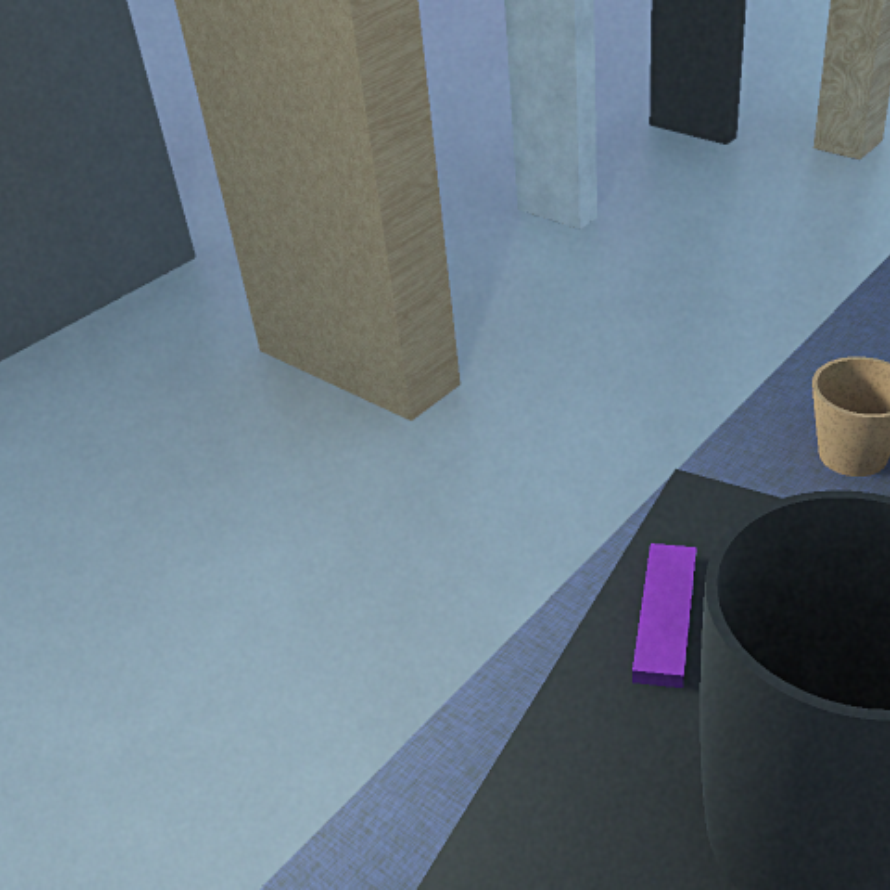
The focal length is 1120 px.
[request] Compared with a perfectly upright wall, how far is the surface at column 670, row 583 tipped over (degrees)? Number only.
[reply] 90
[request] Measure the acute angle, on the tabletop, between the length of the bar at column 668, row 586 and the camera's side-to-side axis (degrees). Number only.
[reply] 76
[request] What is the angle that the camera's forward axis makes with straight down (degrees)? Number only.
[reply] 52
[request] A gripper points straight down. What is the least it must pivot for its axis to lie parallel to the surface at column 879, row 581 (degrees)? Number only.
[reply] 1
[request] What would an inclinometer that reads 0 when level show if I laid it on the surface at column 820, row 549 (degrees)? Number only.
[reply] 89
